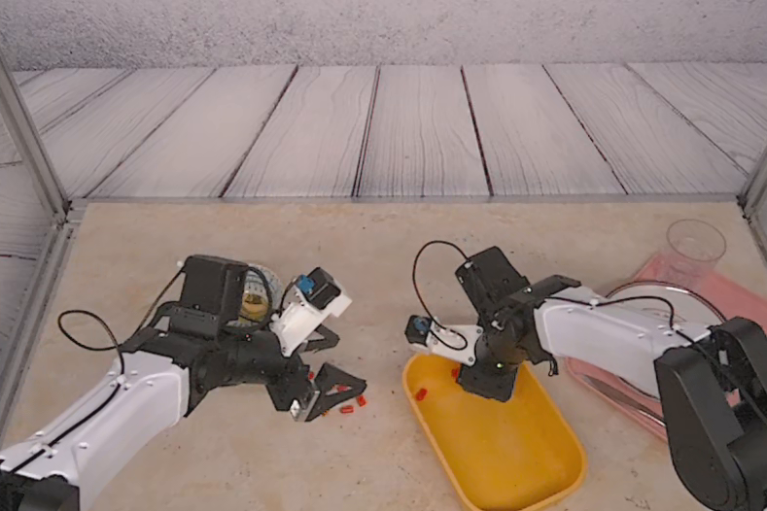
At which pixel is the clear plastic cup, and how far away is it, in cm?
(695, 252), 110.4 cm
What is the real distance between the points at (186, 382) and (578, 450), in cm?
49.7
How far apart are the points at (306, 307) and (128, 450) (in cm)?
24.5
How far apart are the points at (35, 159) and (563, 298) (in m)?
0.87
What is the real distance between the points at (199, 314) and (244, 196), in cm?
59.1
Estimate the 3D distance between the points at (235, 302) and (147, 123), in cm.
53.8
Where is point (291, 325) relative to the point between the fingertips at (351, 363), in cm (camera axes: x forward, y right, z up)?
-7.7, -6.2, 5.1
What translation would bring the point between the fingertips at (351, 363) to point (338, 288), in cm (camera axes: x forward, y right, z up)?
-7.9, -1.2, 9.1
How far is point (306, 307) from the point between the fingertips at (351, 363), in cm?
12.8
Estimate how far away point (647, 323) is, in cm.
63.5
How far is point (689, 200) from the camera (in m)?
1.25
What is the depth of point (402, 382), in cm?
94.5
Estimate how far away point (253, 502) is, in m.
0.91
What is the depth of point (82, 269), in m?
1.17
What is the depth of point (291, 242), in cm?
118.9
